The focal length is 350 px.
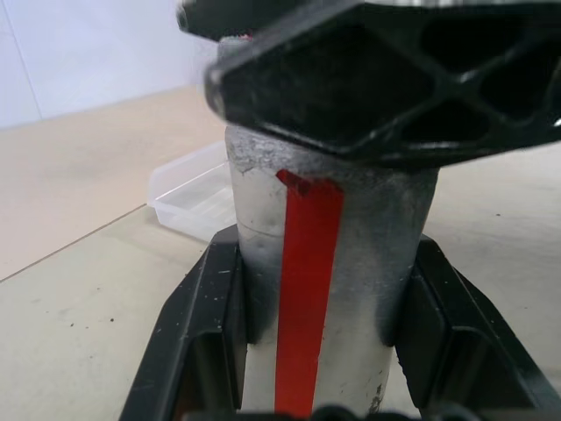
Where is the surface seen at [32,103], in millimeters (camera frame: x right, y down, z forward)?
(-428, -185, 588)

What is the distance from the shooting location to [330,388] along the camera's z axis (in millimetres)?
79

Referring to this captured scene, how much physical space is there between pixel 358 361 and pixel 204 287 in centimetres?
3.8

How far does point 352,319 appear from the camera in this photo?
0.227 ft

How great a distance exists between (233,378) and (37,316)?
200 millimetres

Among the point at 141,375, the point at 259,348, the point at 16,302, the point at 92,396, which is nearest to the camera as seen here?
the point at 141,375

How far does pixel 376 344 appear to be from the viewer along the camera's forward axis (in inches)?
2.97

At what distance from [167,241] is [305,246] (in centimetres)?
22.8

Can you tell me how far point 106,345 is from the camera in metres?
0.185

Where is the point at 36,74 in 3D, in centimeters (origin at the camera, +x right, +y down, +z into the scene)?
(-41.9, -23.3, 58.4)

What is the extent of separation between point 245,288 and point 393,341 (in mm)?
37

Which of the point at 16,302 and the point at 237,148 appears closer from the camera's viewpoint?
the point at 237,148

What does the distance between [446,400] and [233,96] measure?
0.067 metres

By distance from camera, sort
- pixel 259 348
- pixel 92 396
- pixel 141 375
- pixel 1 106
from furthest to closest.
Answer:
pixel 1 106 → pixel 92 396 → pixel 259 348 → pixel 141 375

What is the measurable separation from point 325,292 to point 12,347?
203 mm

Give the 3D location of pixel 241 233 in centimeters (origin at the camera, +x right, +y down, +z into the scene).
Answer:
(-0.8, 0.5, 7.1)

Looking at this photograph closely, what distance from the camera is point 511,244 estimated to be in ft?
0.863

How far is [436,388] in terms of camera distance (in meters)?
0.065

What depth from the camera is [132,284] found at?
0.749 feet

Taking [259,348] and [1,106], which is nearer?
[259,348]

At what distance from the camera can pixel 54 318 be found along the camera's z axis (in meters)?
0.203

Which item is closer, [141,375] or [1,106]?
[141,375]

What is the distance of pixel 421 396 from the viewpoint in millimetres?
68
